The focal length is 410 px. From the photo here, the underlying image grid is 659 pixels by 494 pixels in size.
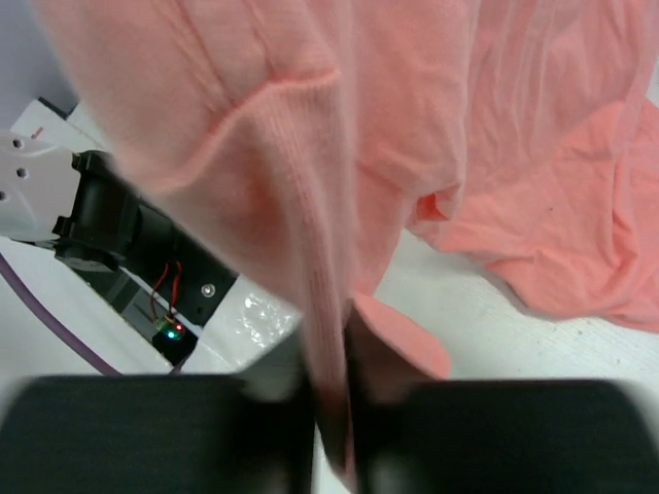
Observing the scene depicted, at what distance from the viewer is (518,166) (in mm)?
320

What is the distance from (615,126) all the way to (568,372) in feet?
0.657

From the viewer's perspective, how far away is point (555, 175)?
1.077 feet

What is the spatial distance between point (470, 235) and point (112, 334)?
0.366 m

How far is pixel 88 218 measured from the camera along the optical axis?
0.293 meters

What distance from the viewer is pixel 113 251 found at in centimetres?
31.4

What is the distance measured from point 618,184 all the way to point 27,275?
1.989 feet

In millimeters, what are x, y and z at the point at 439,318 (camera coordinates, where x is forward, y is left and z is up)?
(350, -88, -56)

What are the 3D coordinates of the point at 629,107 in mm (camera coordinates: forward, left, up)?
(325, -237, 119)

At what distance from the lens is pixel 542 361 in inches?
12.73

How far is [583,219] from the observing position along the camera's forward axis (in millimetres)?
323

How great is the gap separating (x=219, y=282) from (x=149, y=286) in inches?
3.24

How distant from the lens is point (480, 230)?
0.324 m

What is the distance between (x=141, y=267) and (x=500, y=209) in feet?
1.077

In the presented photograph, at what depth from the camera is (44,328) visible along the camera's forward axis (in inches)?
17.21

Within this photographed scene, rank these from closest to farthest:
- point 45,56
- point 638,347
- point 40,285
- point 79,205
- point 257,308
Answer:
point 79,205 < point 638,347 < point 257,308 < point 40,285 < point 45,56

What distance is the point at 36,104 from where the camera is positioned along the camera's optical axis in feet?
1.709

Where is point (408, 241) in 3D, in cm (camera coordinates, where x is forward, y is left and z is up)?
(37.4, -6.5, 1.1)

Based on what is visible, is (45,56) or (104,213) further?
(45,56)

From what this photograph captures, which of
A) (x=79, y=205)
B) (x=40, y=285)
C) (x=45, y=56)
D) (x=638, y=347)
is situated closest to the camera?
(x=79, y=205)

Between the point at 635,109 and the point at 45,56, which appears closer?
the point at 635,109

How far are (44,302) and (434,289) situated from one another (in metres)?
0.423

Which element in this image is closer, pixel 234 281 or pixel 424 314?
pixel 424 314
